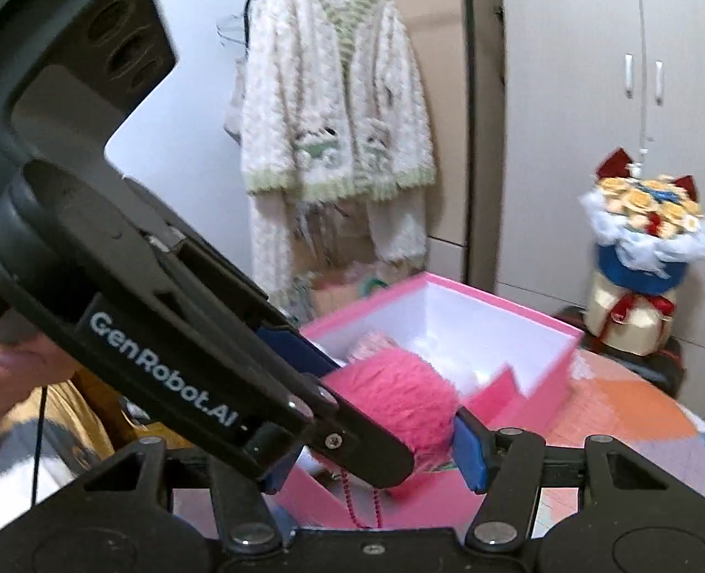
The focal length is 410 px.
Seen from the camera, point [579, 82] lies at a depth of 29.8 inches.
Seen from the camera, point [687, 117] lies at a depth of 23.8 inches.
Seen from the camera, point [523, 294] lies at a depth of 41.3 inches.
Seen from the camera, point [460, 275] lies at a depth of 52.0 inches.
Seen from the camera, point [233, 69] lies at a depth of 53.5 inches.
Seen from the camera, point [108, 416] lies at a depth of 43.6 inches.
